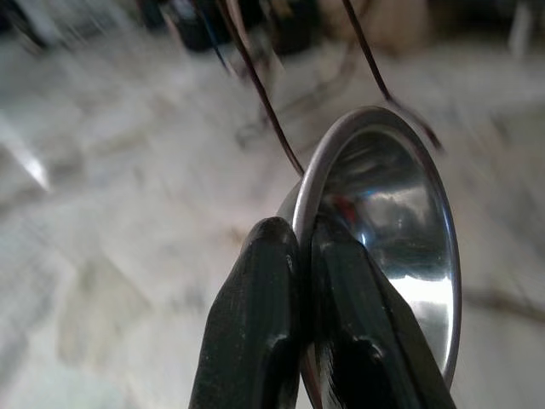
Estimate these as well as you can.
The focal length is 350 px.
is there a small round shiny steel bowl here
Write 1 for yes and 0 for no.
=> 1
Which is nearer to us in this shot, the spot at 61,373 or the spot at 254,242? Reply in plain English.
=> Pretty sure it's the spot at 254,242.
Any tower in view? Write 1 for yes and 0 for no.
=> 0
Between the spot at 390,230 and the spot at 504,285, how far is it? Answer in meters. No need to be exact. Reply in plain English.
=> I get 0.84 metres.
